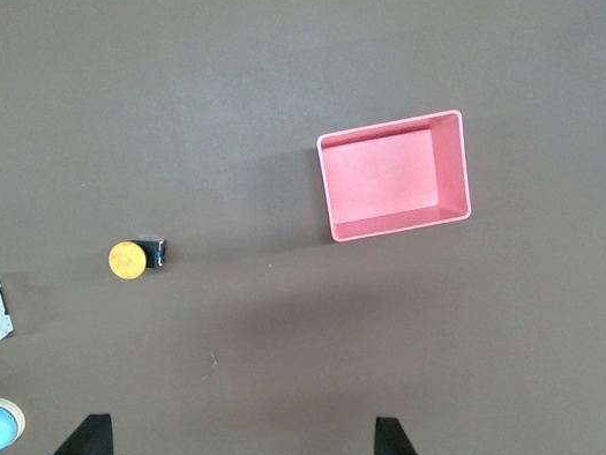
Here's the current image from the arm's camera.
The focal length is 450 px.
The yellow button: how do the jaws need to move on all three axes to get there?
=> left 5.5 inches, up 1.3 inches, forward 11.7 inches
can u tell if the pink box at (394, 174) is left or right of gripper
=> right
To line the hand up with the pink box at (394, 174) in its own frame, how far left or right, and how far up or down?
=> right 5.8 inches, up 4.8 inches
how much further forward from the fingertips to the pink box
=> 14.3 inches
